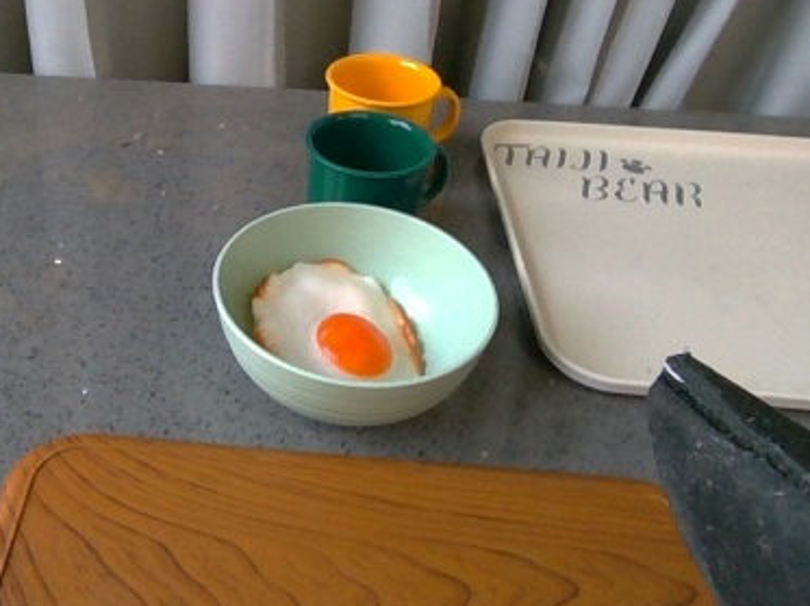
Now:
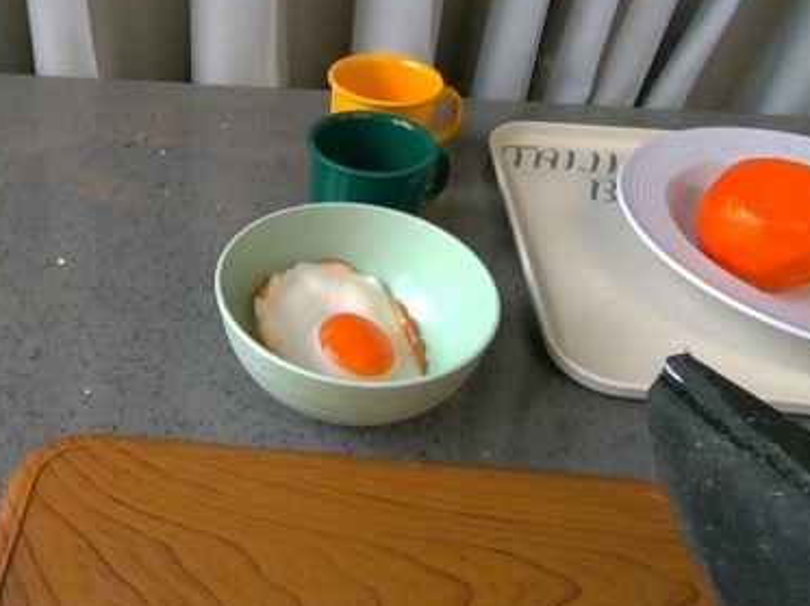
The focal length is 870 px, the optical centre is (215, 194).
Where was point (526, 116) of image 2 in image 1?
[521, 115]
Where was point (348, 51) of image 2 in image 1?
[346, 51]
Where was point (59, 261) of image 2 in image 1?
[56, 261]
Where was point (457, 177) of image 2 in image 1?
[454, 176]
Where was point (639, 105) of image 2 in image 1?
[636, 105]
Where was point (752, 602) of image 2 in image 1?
on the gripper
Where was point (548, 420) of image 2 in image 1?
[546, 420]
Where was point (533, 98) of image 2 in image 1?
[530, 99]
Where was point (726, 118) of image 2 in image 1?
[722, 118]
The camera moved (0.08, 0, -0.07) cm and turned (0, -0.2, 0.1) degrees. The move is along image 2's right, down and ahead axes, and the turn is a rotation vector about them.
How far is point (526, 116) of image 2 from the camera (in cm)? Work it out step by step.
In image 1: (521, 115)
Lens distortion: small
Without the rotation = (521, 115) rotated by (0, 0.2, -0.1) degrees = (524, 114)
Disparity in x = 524 − 526 = -2 px, too small to triangulate
Depth by eye ≈ 66.6 cm
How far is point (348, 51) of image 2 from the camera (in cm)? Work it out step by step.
In image 1: (346, 51)
Lens distortion: small
Without the rotation = (346, 51) rotated by (0, 0.2, -0.1) degrees = (349, 51)
Disparity in x = 349 − 348 = 1 px, too small to triangulate
Depth by eye ≈ 72.4 cm
